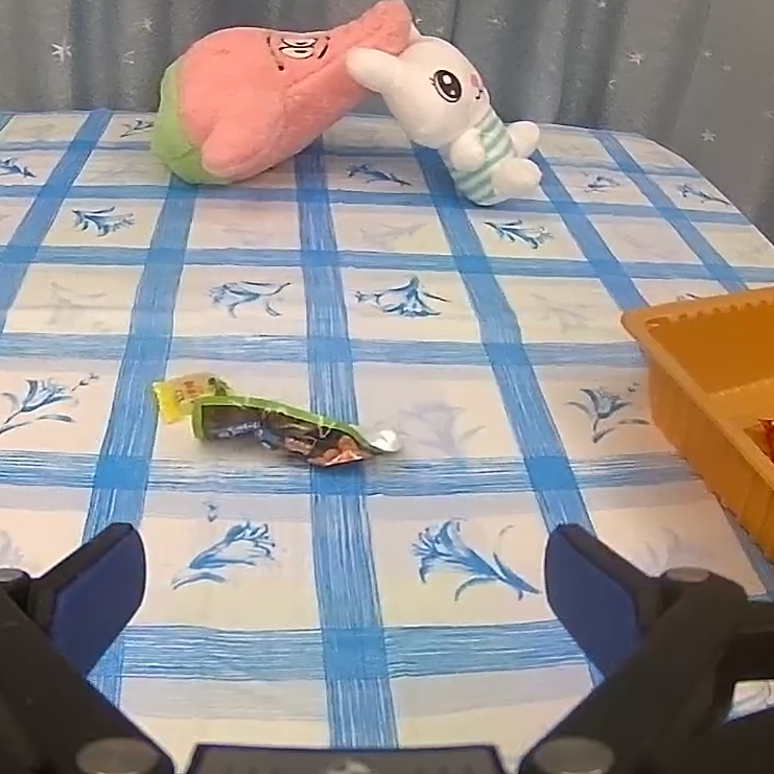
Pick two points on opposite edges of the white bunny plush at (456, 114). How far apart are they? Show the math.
True size ≈ 16.3 cm
Edges: (399, 54), (531, 193)
Apparent size = sqrt((531 - 399)^2 + (193 - 54)^2) = 192 px
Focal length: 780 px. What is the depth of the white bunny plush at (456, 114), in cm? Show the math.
Depth = focal length * true size / apparent size = 780 * 16.3 / 192 = 66.2 cm
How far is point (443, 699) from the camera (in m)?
0.314
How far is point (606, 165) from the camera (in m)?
0.805
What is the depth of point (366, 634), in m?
0.340
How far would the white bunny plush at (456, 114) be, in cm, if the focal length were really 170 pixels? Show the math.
Depth = focal length * true size / apparent size = 170 * 16.3 / 192 = 14.4 cm
